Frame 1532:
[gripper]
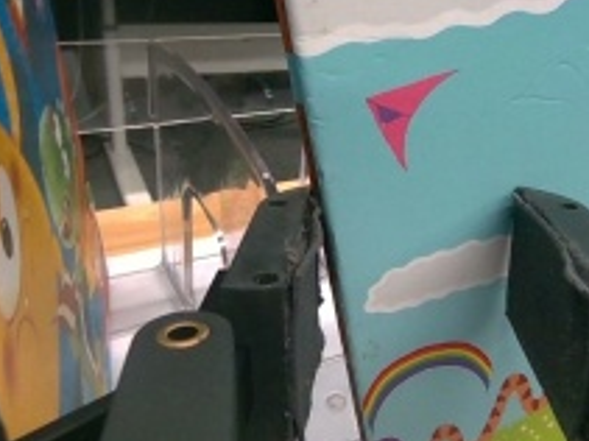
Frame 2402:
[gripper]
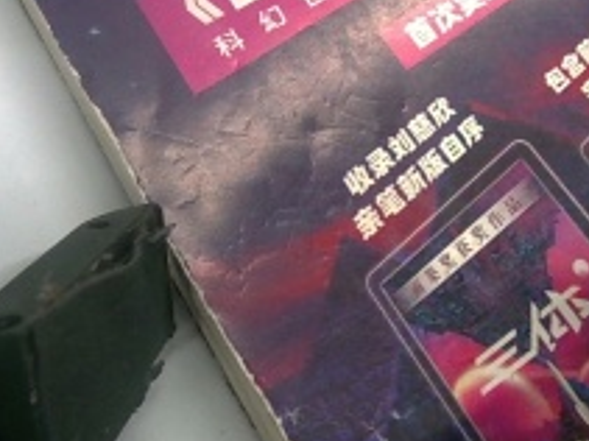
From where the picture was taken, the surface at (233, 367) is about 4.3 inches away.
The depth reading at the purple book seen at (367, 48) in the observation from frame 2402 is 5.3 inches.
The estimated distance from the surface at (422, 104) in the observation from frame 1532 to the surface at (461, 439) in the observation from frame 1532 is 2.3 inches.
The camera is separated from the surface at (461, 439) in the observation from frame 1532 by 4.1 inches.
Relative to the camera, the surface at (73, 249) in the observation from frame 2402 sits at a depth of 3.3 inches.
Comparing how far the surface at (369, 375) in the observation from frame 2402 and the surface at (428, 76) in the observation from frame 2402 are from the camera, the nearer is the surface at (369, 375) in the observation from frame 2402.
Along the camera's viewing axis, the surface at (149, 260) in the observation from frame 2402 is 3.6 inches out.
